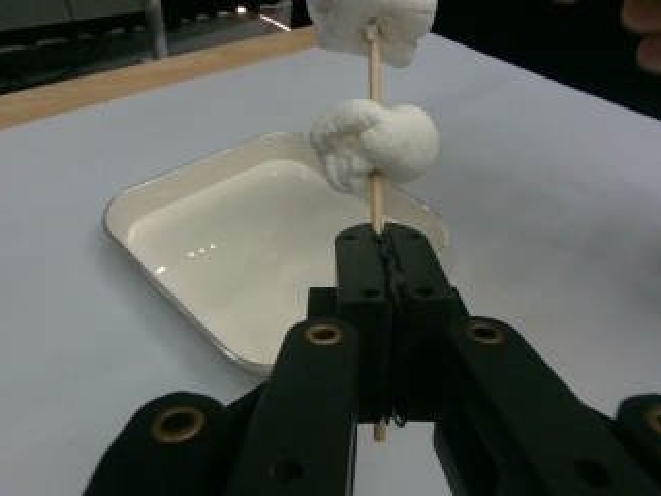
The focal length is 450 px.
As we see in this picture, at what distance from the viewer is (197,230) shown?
0.26 meters

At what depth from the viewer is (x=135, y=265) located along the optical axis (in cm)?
21.8

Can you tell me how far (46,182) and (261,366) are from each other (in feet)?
0.66

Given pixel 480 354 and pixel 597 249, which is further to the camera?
pixel 597 249

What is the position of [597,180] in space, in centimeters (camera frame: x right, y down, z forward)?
(21.1, -5.3, 35.0)

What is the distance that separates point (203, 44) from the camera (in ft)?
6.41

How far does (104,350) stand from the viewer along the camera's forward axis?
20.2 cm

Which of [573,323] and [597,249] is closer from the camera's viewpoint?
[573,323]

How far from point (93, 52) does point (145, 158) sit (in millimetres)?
1818

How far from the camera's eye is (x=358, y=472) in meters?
0.17

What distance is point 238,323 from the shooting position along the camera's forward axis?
218 millimetres

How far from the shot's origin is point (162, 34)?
1.59 m

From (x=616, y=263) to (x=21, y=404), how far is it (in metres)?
0.33

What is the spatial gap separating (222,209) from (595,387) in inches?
8.80

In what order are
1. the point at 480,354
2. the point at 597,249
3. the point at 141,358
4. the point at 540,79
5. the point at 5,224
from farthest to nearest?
the point at 540,79
the point at 597,249
the point at 5,224
the point at 141,358
the point at 480,354

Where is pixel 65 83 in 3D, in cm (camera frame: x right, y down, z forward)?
(-24.7, -15.3, 41.7)

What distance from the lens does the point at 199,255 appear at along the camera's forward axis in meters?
0.25
